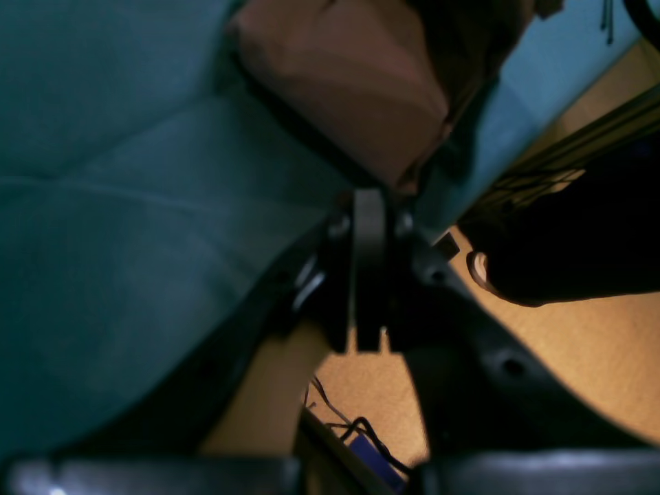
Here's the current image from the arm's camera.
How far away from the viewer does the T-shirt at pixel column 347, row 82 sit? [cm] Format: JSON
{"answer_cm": 22.7}

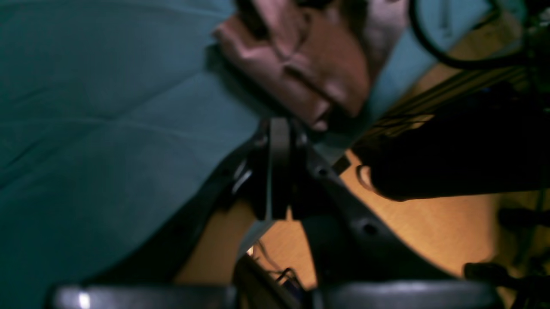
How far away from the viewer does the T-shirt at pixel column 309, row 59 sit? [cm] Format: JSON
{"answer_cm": 23.0}

